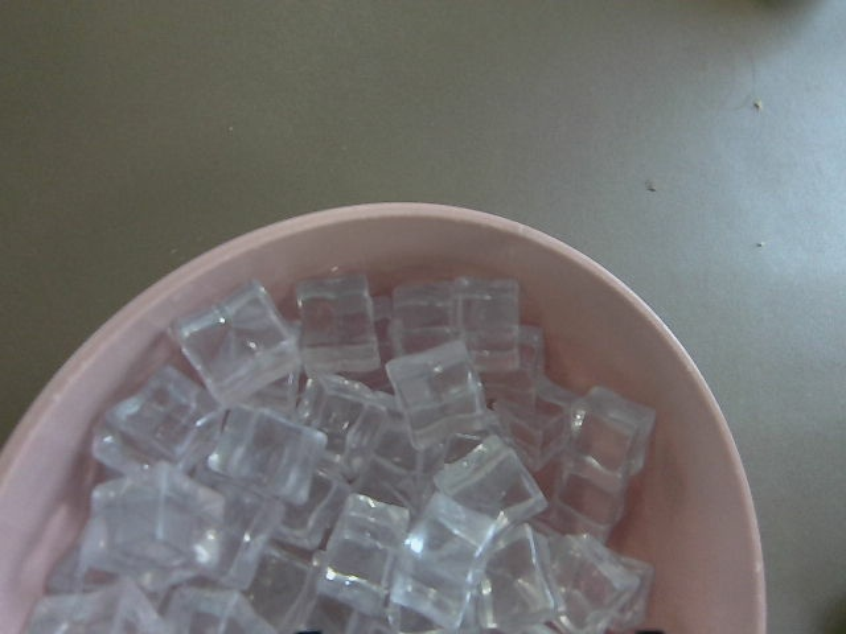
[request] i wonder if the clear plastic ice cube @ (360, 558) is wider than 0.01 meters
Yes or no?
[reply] Yes
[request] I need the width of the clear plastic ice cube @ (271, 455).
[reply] 0.026 meters
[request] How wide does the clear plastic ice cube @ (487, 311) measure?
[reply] 0.018 meters
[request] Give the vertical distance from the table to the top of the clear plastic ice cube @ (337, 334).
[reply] 0.065 meters
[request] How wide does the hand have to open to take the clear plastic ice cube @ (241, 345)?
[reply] 0.025 meters
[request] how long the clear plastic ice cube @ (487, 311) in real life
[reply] 0.029 meters
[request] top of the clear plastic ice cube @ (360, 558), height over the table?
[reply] 0.055 meters
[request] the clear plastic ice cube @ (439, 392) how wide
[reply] 0.024 meters
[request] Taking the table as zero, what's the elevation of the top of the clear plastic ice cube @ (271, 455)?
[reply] 0.069 meters
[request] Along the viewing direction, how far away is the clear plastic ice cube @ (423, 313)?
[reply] 0.189 meters
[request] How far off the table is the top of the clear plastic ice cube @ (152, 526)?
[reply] 0.082 meters
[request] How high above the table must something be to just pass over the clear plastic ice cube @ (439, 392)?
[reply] 0.073 meters
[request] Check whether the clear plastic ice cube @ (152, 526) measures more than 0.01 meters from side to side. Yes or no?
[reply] Yes
